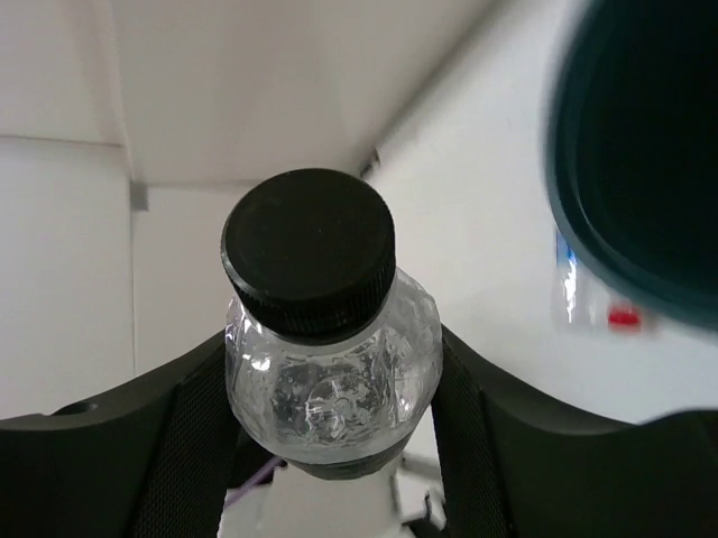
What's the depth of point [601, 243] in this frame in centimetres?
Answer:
Roughly 27.6cm
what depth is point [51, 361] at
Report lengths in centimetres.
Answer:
Roughly 82.1cm
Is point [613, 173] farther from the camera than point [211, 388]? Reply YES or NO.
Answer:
YES
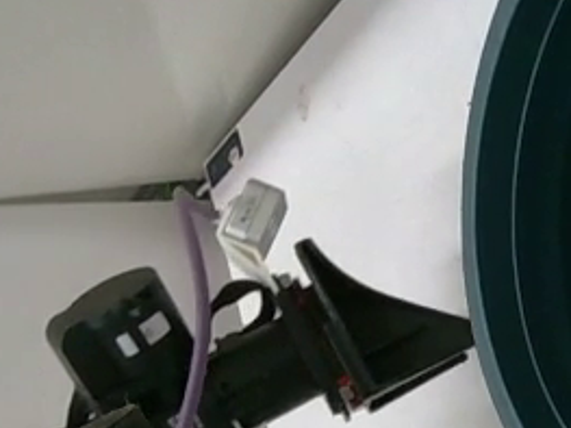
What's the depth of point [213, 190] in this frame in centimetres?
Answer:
Roughly 111.0cm
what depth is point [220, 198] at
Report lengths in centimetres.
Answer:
Roughly 109.9cm
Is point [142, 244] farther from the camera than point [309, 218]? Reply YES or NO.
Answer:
YES
